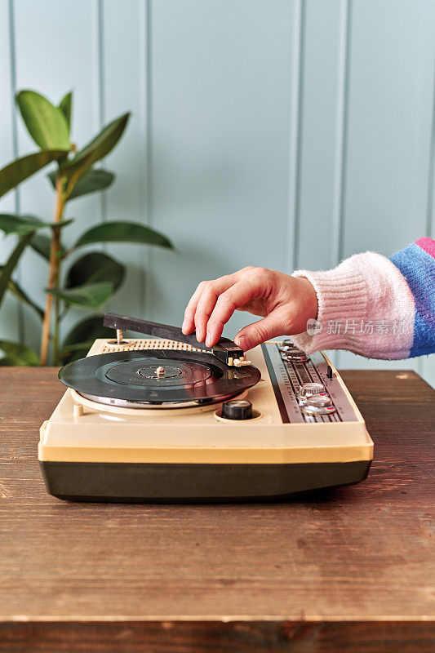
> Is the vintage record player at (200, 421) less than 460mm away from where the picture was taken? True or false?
False.
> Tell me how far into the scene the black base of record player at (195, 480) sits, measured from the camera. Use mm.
I'd estimate 743mm.
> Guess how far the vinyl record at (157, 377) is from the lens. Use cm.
About 83.3cm.
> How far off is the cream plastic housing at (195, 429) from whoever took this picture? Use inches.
Around 29.1in.
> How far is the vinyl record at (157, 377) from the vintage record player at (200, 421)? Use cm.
Roughly 9.4cm.
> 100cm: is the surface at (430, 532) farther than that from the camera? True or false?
False.
